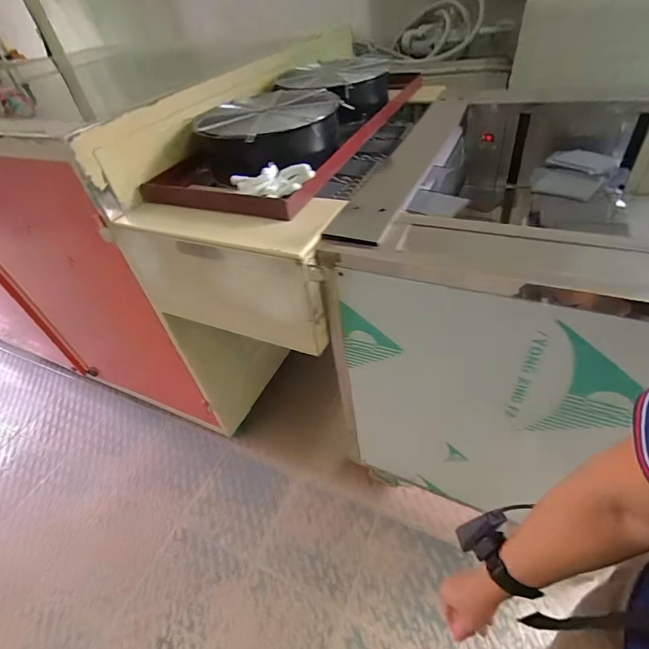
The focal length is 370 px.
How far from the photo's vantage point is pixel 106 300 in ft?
4.622

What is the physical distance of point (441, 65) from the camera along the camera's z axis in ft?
5.759

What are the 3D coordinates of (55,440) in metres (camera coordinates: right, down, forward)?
(-1.118, 0.481, 1.539)

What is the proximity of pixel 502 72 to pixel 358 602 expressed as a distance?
7.322ft

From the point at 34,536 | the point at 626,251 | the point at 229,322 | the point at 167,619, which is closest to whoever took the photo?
the point at 626,251

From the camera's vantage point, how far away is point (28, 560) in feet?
4.036

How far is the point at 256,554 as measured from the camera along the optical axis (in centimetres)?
115.9

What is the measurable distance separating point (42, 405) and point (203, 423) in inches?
33.73

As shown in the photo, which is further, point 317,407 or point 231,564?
point 317,407

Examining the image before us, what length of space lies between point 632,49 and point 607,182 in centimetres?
60.0

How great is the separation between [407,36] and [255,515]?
224.0cm

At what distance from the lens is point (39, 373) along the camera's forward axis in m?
1.797

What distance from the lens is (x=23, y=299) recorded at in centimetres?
130.2

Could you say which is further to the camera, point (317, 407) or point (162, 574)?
point (317, 407)

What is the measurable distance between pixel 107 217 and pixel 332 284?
48.0 centimetres

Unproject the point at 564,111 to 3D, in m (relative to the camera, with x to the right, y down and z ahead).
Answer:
(0.635, -0.565, 0.983)

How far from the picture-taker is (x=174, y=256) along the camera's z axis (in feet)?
2.365

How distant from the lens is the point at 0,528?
4.314 feet

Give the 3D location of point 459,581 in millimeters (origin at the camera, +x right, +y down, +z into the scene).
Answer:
(182, 346, 499)

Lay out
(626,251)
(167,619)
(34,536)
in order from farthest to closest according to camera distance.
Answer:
1. (34,536)
2. (167,619)
3. (626,251)

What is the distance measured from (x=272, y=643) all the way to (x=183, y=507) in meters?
0.496

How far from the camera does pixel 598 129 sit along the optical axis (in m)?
0.972

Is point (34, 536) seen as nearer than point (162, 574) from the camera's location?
No
